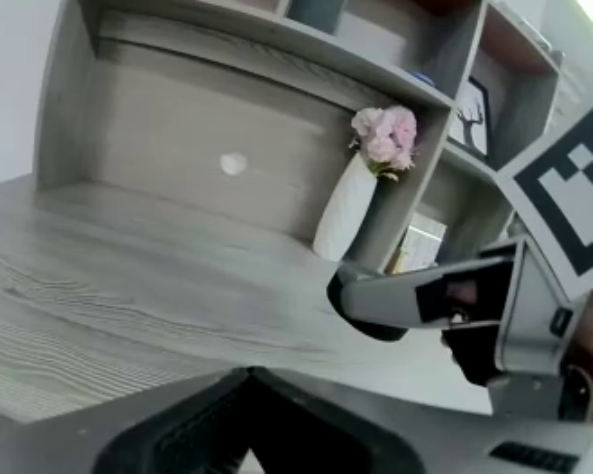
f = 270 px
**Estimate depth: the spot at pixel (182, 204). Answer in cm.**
50.6cm

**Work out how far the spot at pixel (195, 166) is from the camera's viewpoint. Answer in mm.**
489mm

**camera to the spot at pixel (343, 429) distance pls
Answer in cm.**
6.5cm

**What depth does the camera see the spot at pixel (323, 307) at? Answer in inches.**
14.3in

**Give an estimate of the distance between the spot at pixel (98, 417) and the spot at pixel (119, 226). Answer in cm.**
34.7cm

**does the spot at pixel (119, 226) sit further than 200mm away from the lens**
yes

